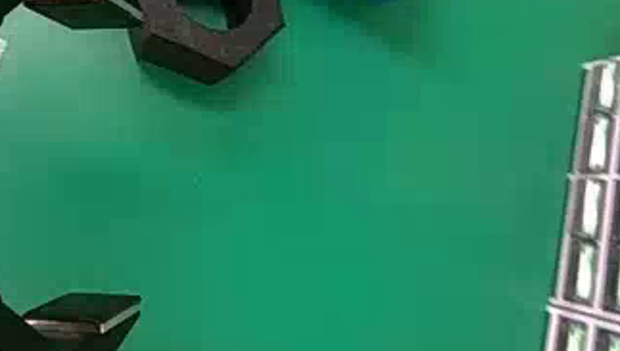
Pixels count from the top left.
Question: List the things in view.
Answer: Hex nut, gripper fingers, metal grid, green surface, bit of something blue

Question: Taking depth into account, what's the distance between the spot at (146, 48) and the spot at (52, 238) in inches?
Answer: 4.8

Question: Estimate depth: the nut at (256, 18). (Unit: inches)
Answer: 9.9

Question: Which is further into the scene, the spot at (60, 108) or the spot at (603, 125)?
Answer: spot at (603, 125)

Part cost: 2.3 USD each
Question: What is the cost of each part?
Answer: 2.3 USD

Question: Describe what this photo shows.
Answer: A plain green surface fills most of the view, with a dark hexagonal nut near the top left and a metal grid-like rack or basket along the right edge. Two dark gripper fingers reach in from the left side, and a bit of something blue shows at the top edge.

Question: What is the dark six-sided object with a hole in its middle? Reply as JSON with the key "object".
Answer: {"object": "hex nut"}

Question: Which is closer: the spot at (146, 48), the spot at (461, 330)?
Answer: spot at (146, 48)

